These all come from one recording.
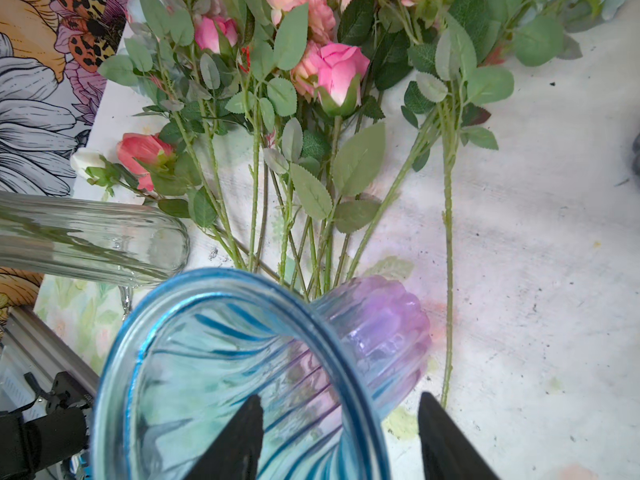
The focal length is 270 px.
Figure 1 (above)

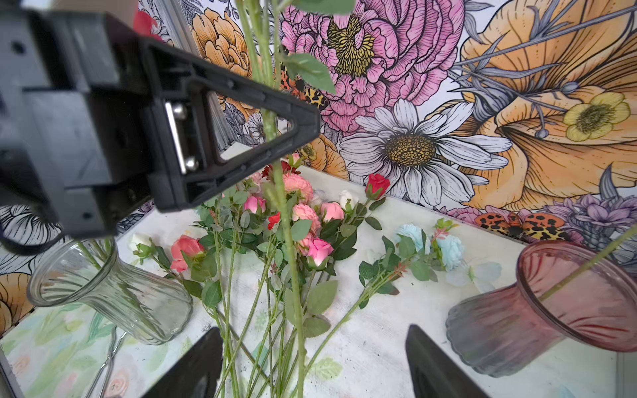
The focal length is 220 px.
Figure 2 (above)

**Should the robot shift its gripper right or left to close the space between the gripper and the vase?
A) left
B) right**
B)

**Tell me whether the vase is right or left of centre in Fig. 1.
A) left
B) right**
A)

